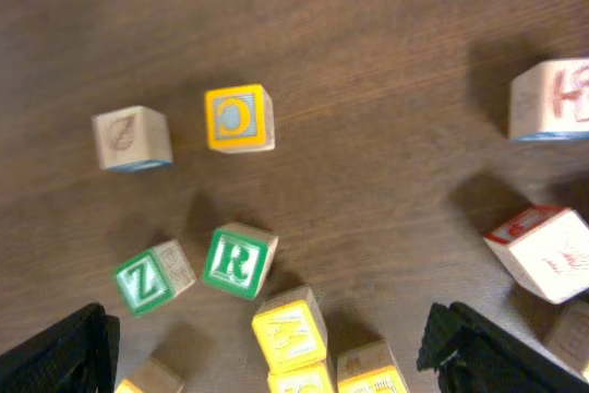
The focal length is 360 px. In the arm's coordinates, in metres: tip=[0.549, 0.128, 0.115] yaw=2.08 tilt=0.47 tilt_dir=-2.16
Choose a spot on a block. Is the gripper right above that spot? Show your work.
Block: at (242, 245)
Where the gripper would land: (299, 252)
Error right in the image ≈ -0.026 m
Error up in the image ≈ 0.009 m
Image right, in the arm's axes = (cos(yaw), sin(yaw)) = (cos(2.08), sin(2.08)) = (-0.487, 0.873)
Image up, in the arm's axes = (-sin(yaw), cos(yaw)) = (-0.873, -0.487)
Move = error right × image right + error up × image up = -0.026 × (-0.487, 0.873) + 0.009 × (-0.873, -0.487) = (0.005, -0.027) m
Goal = tip + move = (0.549, 0.128) + (0.005, -0.027) = (0.554, 0.101) m
Length of the move = √(0.005² + (-0.027)²) = 0.027 m
Lined up (within 0.02 m)? 0.027 ≥ 0.02, so no
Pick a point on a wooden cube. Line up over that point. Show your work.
Wooden cube: at (289, 326)
Where the gripper would land: (299, 252)
Error right in the image ≈ -0.001 m
Error up in the image ≈ -0.033 m
Image right, in the arm's axes = (cos(yaw), sin(yaw)) = (cos(2.08), sin(2.08)) = (-0.487, 0.873)
Image up, in the arm's axes = (-sin(yaw), cos(yaw)) = (-0.873, -0.487)
Move = error right × image right + error up × image up = -0.001 × (-0.487, 0.873) + (-0.033) × (-0.873, -0.487) = (0.029, 0.015) m
Goal = tip + move = (0.549, 0.128) + (0.029, 0.015) = (0.578, 0.143) m
Length of the move = √(0.029² + 0.015²) = 0.033 m
Lined up to begin with (within 0.02 m)? 0.033 ≥ 0.02, so no
